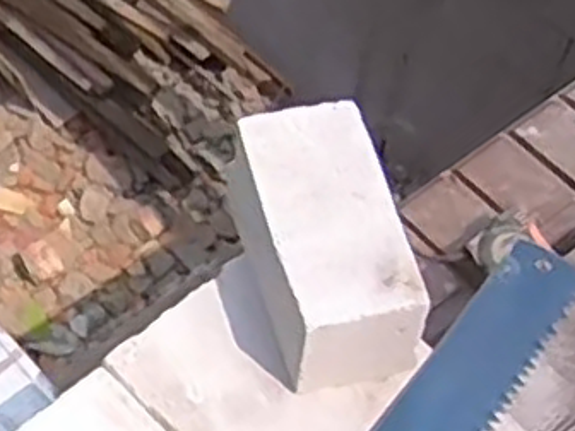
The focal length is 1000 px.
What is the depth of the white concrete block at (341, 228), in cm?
78.1
